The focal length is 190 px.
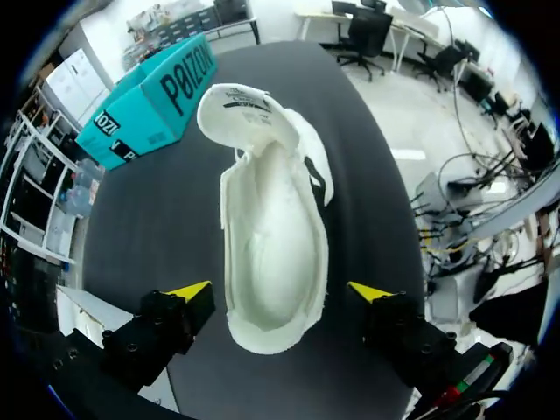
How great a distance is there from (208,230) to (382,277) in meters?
0.234

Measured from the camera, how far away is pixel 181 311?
0.226 feet

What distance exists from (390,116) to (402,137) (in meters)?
0.272

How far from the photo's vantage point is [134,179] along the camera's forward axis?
11.88 inches

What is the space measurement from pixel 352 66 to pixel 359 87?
2.072ft

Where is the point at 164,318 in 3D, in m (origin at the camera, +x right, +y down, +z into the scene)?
(-0.050, 0.043, 0.057)

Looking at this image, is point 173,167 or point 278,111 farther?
point 173,167

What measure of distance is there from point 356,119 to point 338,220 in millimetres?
206

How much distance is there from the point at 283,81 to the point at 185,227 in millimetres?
385

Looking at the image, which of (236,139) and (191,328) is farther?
(236,139)

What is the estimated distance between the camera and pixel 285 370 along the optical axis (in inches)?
6.45

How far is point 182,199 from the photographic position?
0.262m

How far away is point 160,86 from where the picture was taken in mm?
225

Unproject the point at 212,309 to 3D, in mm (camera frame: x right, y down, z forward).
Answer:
(-47, 64, 107)

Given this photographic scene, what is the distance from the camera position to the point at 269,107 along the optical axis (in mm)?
103

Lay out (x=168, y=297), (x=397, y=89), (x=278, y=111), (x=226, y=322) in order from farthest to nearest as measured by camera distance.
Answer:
(x=397, y=89) > (x=226, y=322) > (x=278, y=111) > (x=168, y=297)

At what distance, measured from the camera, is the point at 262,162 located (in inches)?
5.88

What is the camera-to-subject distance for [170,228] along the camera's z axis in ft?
0.808

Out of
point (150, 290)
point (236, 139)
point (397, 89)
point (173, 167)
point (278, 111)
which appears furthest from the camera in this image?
point (397, 89)

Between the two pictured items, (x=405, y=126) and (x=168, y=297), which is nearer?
(x=168, y=297)

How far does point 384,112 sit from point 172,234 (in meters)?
1.827

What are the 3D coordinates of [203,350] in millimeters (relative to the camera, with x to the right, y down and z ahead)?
(-103, 178, 179)

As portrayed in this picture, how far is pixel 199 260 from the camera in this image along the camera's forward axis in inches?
8.82
